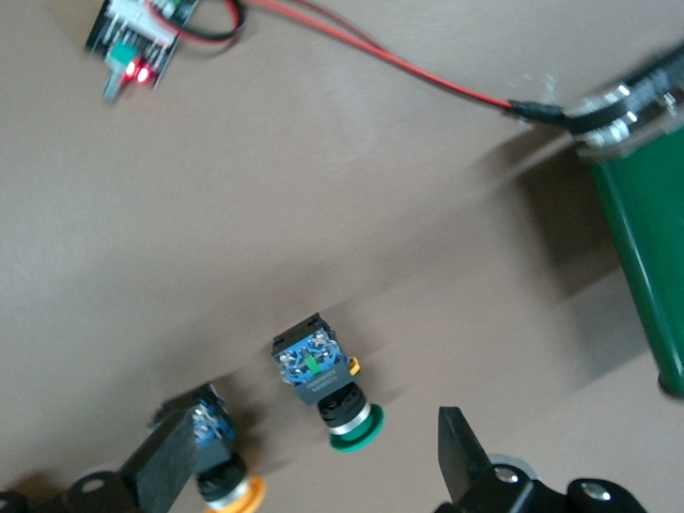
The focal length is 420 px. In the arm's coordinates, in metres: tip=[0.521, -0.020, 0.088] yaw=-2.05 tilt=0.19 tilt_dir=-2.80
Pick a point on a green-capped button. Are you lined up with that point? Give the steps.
Green-capped button: at (326, 385)
Spot straight below the gripper: (309, 345)
Offset right in the image ~ 0.009 m
Offset up in the image ~ -0.024 m
Image right, in the arm's axes = (cos(yaw), sin(yaw)) = (cos(-2.05), sin(-2.05)) = (-0.461, -0.887)
Image up, in the arm's axes = (-sin(yaw), cos(yaw)) = (0.887, -0.461)
Move = offset right * image right + offset up * image up = 0.009 * (-0.461, -0.887) + (-0.024) * (0.887, -0.461) = (-0.025, 0.003) m
Target = tip + move = (0.521, -0.020) + (-0.025, 0.003) = (0.496, -0.017) m
Length of the move = sqrt((-0.025)**2 + 0.003**2) = 0.025 m
Lined up (within 0.02 m)? 0.025 >= 0.02, so no
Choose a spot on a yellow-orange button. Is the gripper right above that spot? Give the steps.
Yellow-orange button: at (224, 470)
Spot straight below the gripper: (309, 345)
Offset right in the image ~ -0.053 m
Offset up in the image ~ -0.078 m
Image right, in the arm's axes = (cos(yaw), sin(yaw)) = (cos(-2.05), sin(-2.05)) = (-0.461, -0.887)
Image up, in the arm's axes = (-sin(yaw), cos(yaw)) = (0.887, -0.461)
Move = offset right * image right + offset up * image up = -0.053 * (-0.461, -0.887) + (-0.078) * (0.887, -0.461) = (-0.045, 0.083) m
Target = tip + move = (0.521, -0.020) + (-0.045, 0.083) = (0.476, 0.063) m
Length of the move = sqrt((-0.045)**2 + 0.083**2) = 0.094 m
Lined up (within 0.02 m)? 0.094 >= 0.02, so no
